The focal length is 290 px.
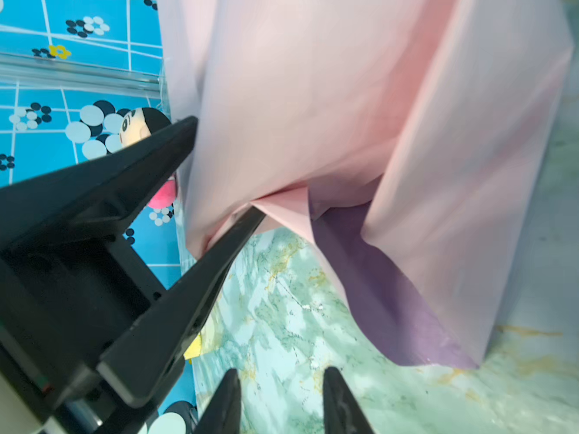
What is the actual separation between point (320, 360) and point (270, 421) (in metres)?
0.123

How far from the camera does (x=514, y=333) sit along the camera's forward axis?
0.334 ft

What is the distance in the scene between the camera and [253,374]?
0.294 m

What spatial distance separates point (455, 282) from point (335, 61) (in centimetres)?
9.2

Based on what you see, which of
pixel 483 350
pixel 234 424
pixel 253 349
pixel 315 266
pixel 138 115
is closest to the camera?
pixel 234 424

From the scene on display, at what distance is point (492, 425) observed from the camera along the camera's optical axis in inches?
4.30

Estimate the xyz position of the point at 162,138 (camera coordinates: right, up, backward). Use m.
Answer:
(-0.051, 0.029, -0.113)

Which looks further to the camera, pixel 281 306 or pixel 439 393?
pixel 281 306

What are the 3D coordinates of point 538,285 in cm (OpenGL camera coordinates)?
(7.8, -2.0, -9.6)

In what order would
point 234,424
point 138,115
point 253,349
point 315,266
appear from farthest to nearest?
point 138,115 → point 253,349 → point 315,266 → point 234,424

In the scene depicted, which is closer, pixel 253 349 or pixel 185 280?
pixel 185 280

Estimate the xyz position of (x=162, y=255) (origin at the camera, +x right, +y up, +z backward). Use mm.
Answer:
(-291, -82, -648)

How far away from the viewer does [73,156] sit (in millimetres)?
600

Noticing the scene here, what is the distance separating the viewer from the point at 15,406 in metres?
0.087

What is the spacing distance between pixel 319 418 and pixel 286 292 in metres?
0.082

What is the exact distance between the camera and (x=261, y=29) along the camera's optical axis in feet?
0.197

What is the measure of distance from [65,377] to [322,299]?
0.448 feet

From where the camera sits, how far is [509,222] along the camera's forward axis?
10.0cm

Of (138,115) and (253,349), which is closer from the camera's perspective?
(253,349)

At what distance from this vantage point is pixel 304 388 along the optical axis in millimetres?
213

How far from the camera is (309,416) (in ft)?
0.695

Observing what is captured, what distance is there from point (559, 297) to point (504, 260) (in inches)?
0.64

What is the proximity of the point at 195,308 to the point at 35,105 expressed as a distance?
0.724 m
